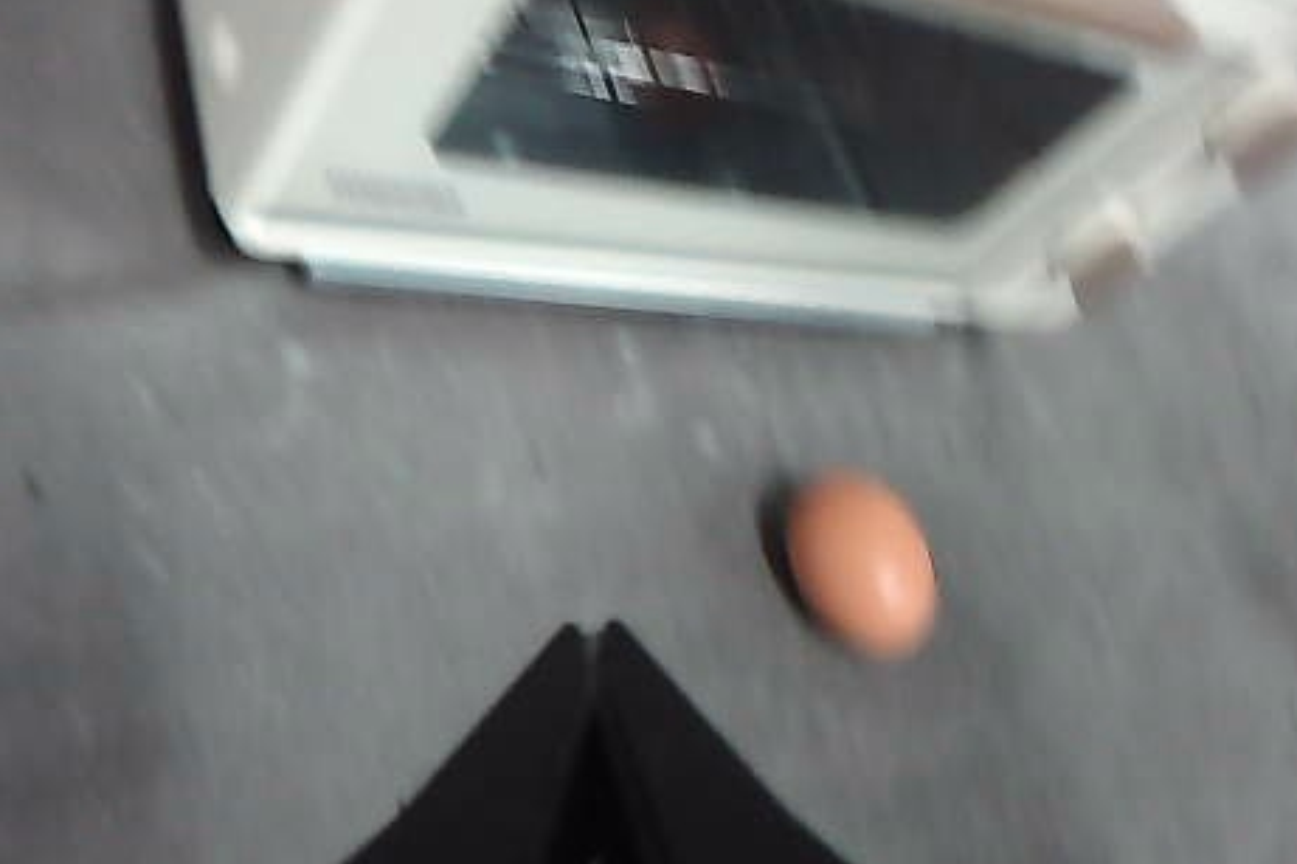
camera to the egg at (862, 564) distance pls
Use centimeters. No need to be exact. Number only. 41
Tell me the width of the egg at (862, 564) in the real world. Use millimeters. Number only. 46
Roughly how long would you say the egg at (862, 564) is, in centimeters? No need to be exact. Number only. 6
